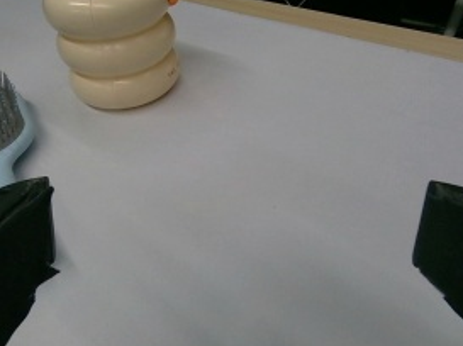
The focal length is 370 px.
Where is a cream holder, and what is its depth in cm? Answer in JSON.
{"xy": [105, 4], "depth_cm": 26.6}
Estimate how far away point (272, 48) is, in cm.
38.2
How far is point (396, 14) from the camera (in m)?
1.297
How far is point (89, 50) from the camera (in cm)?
28.7
